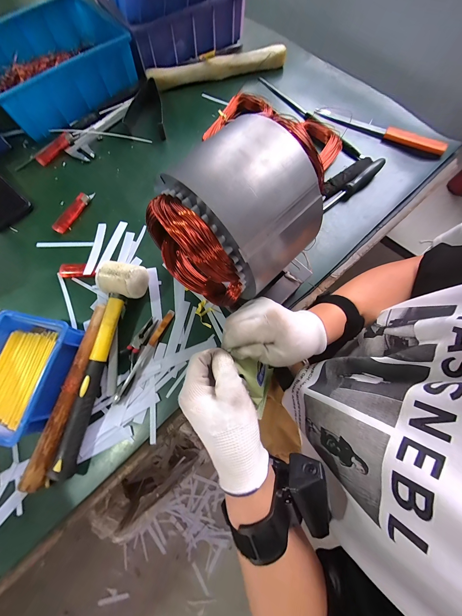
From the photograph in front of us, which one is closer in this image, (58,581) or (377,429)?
(377,429)

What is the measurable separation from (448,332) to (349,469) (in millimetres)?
144

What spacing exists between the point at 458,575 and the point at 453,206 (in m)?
0.943

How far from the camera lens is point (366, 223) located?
409 mm

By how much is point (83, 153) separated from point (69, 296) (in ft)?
1.012

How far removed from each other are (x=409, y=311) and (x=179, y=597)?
1.315 meters

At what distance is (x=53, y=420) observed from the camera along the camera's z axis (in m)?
0.284

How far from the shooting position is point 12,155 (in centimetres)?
45.6

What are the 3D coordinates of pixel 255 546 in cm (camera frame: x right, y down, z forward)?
(2.0, 19.2, 17.8)

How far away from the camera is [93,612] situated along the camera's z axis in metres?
0.827

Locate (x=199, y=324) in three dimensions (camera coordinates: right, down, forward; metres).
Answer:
(-0.049, 0.025, 0.343)

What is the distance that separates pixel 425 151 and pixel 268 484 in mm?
692

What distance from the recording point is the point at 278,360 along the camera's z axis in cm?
22.9

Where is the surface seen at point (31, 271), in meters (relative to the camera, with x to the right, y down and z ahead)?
(-0.345, -0.063, 0.383)

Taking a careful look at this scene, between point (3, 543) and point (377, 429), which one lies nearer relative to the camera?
point (377, 429)

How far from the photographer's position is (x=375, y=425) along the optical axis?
19.0 cm

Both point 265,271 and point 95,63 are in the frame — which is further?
point 95,63

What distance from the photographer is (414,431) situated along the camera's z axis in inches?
6.87

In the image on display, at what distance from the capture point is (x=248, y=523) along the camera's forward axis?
0.180 m

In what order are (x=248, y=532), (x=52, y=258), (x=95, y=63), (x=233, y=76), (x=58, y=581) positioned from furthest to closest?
1. (x=58, y=581)
2. (x=233, y=76)
3. (x=95, y=63)
4. (x=52, y=258)
5. (x=248, y=532)

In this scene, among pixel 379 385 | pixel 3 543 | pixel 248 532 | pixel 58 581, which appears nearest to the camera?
pixel 248 532

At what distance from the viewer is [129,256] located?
0.380 m

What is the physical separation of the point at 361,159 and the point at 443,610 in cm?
61.3
